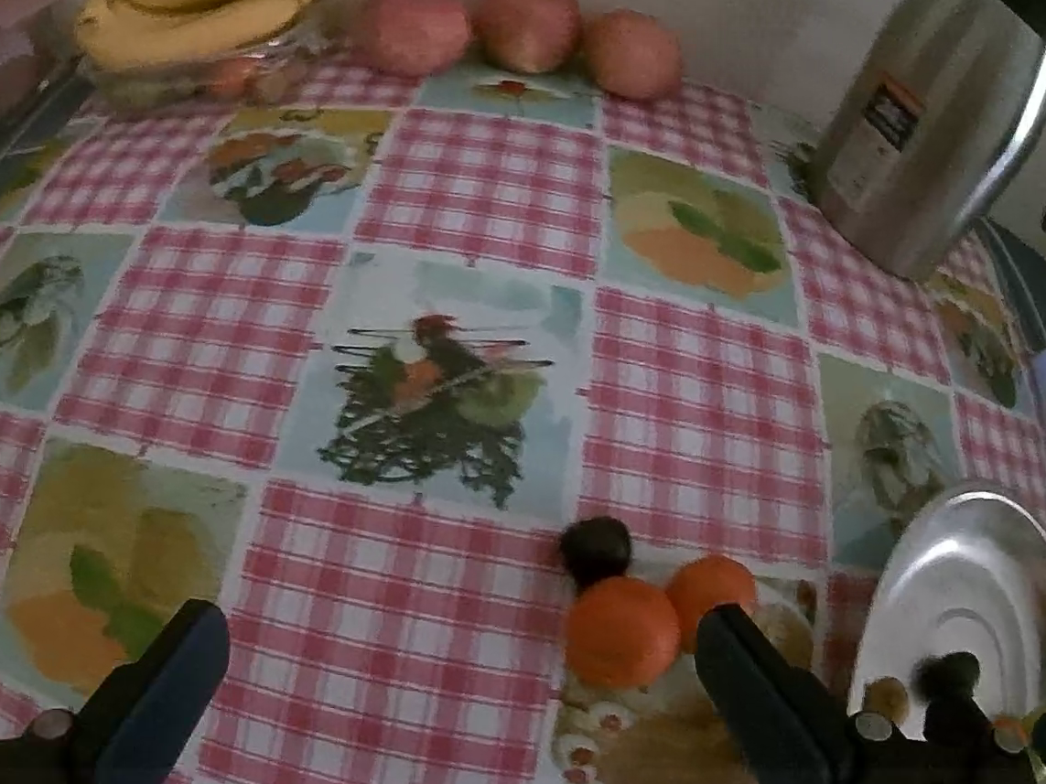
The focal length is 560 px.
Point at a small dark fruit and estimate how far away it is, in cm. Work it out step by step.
Location: (596, 544)
Opposite edges: (562, 564), (631, 536)
Apparent size = √((631 − 562)² + (564 − 536)²) = 74 px
Physical size ≈ 2.7 cm
Depth = focal length × physical size ÷ apparent size = 560 × 2.7 ÷ 74 = 20.4 cm
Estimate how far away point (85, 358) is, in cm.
23.6
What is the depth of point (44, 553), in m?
0.197
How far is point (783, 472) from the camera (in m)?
0.226
